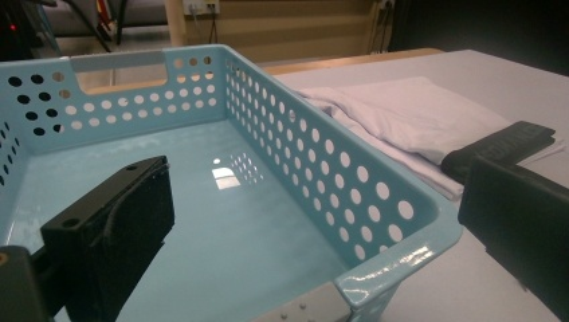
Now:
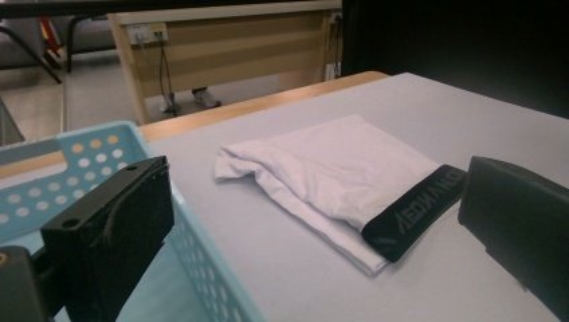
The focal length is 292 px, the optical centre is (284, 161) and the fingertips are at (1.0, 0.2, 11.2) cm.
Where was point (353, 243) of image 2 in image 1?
[432, 171]
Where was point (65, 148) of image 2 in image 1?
[167, 61]
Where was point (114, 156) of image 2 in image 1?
[206, 77]
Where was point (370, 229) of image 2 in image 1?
[451, 158]
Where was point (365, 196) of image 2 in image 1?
[441, 137]
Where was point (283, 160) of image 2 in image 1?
[355, 104]
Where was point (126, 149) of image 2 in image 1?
[217, 72]
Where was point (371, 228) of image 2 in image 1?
[452, 158]
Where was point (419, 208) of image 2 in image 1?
[498, 151]
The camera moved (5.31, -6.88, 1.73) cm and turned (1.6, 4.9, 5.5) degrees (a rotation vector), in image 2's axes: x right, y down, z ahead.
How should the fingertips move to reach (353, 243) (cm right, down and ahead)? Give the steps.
Same point in image 1: (432, 171)
Lens distortion: small
Without the rotation = (432, 171) rotated by (-1.6, -4.9, -5.5) degrees = (403, 166)
Parallax in y = 166 - 243 = -77 px
Pixels from centre = 166 - 161 = 5 px
Depth = (focal length × move down - pixels from centre × move ahead) / parallax = (292 × (-6.88) - 5 × 1.73) / (-77) = (-2008.96 - 8.65) / (-77) = -2017.61 / (-77) = 26.2 cm
Right of the camera = (x - centre x) × depth / focal length = (353 - 284) × 26.2 / 292 = 6.2 cm
Down from the camera = (y - centre y) × depth / focal length = (243 - 161) × 26.2 / 292 = 7.4 cm
Offset = (right, down, depth) - fingertips = (6.2, 7.4, 26.2) - (1.0, 0.2, 11.2) = (5.2, 7.2, 15.0) cm
Would closing now pinch that exact spot? no
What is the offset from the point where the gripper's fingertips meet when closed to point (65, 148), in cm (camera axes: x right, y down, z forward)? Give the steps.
Same point in image 1: (167, 61)
Lens distortion: small
Without the rotation = (167, 61) rotated by (-1.6, -4.9, -5.5) degrees = (129, 79)
Parallax in y = 79 - 148 = -69 px
Pixels from centre = 79 - 161 = -82 px
Depth = (focal length × move down - pixels from centre × move ahead) / parallax = (292 × (-6.88) - (-82) × 1.73) / (-69) = (-2008.96 - (-141.86)) / (-69) = -1867.1 / (-69) = 27.1 cm
Right of the camera ≈ -20.6 cm
Down from the camera ≈ -1.2 cm
Offset = (right, down, depth) - fingertips = (-20.6, -1.2, 27.1) - (1.0, 0.2, 11.2) = (-21.6, -1.4, 15.9) cm
Would closing now pinch that exact spot? no
